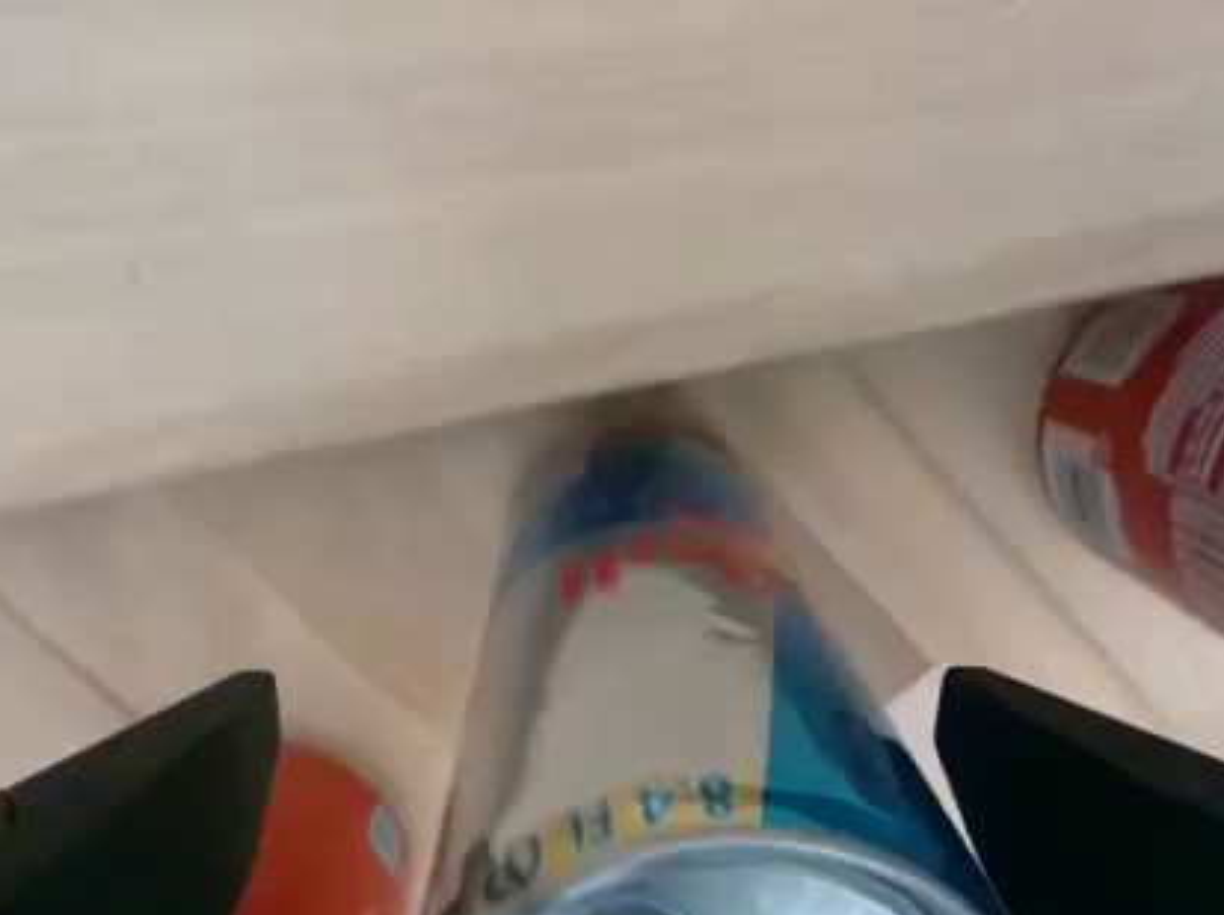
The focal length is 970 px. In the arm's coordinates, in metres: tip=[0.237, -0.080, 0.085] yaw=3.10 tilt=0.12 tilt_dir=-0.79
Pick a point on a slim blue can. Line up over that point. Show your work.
Slim blue can: pixel (668, 800)
Where the gripper would land: (620, 701)
Error right in the image ≈ 0.003 m
Error up in the image ≈ 0.007 m (measured parallel to the ground, though from here the point appears below the landing spot)
Image right, in the arm's axes = (cos(yaw), sin(yaw)) = (cos(3.10), sin(3.10)) = (-0.999, 0.042)
Image up, in the arm's axes = (-sin(yaw), cos(yaw)) = (-0.042, -0.999)
Move = error right · image right + error up · image up = 0.003 · (-0.999, 0.042) + 0.007 · (-0.042, -0.999) = (-0.003, -0.007) m
Goal = tip + move = (0.237, -0.080) + (-0.003, -0.007) = (0.234, -0.087) m
Length of the move = √((-0.003)² + (-0.007)²) = 0.008 m
Lined up before the move (within 0.02 m)? 0.008 < 0.02, so yes
